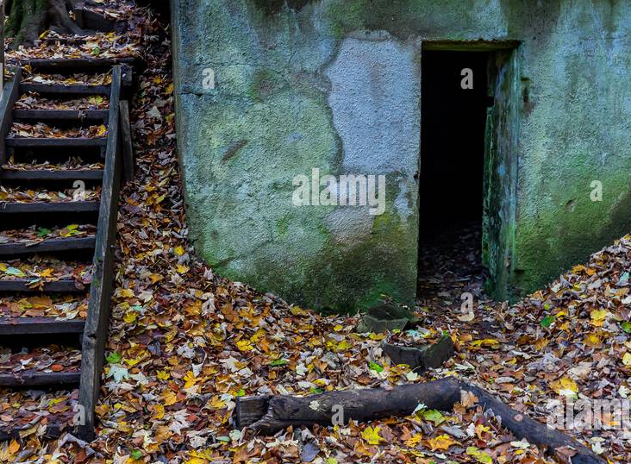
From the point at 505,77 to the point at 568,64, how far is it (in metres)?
0.54

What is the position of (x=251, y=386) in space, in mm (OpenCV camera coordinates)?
(-437, 1058, 4892)

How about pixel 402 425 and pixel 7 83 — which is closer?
pixel 402 425

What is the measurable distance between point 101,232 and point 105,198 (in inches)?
14.3

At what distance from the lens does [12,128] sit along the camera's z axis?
607 centimetres

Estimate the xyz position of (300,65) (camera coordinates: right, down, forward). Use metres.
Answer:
(-0.12, -1.34, 5.77)

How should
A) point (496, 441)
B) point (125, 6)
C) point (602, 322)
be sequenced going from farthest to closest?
point (125, 6) > point (602, 322) > point (496, 441)

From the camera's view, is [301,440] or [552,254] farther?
[552,254]

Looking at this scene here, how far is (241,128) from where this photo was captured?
5745 millimetres

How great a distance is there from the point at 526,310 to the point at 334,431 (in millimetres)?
2505

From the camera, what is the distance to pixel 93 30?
7.84m

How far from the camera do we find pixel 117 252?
5692mm

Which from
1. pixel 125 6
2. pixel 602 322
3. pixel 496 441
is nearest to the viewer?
pixel 496 441

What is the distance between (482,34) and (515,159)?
1118mm

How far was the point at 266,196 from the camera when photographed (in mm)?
5837

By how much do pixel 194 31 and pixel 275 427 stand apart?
313cm

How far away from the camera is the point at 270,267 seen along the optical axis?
590 cm

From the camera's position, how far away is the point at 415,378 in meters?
5.14

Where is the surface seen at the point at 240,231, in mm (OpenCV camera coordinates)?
(-604, -3, 5828)

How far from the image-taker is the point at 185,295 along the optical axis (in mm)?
5556

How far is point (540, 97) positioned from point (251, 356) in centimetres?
332

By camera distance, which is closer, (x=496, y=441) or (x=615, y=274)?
(x=496, y=441)

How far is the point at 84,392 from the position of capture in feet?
14.4
